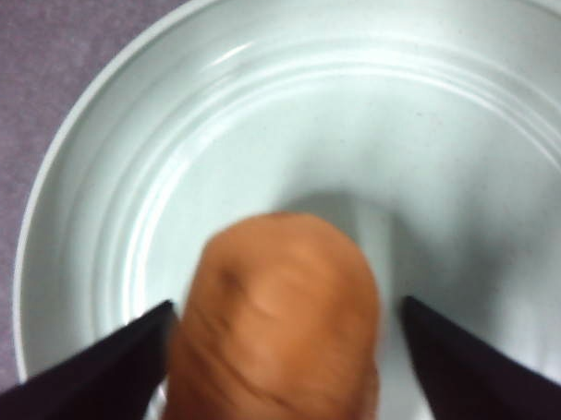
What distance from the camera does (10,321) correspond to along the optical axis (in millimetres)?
168

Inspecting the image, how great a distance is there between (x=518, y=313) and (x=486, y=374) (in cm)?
3.9

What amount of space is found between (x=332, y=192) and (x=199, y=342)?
6.1cm

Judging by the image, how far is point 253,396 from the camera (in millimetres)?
80

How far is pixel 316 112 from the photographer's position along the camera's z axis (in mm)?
126

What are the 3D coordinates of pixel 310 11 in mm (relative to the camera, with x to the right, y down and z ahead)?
(8, -54, 114)

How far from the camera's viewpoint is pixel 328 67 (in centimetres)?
12.2

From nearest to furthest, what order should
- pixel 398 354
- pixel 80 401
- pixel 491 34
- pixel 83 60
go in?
pixel 80 401 < pixel 491 34 < pixel 398 354 < pixel 83 60

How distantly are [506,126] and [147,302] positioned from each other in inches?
4.78

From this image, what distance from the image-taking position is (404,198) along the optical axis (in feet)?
0.396

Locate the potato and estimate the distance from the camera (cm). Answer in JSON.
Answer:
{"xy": [276, 334], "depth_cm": 8.3}

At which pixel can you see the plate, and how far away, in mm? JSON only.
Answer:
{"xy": [447, 130], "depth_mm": 116}

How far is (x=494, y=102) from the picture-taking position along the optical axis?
11.0 cm

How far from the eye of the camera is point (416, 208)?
120 millimetres

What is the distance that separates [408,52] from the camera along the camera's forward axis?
0.372 feet

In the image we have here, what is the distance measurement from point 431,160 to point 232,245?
6.2cm

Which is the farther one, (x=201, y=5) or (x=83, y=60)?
(x=83, y=60)

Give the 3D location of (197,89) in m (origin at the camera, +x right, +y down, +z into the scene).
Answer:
(-0.025, -0.037, 0.128)

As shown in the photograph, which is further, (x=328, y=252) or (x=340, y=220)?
(x=340, y=220)
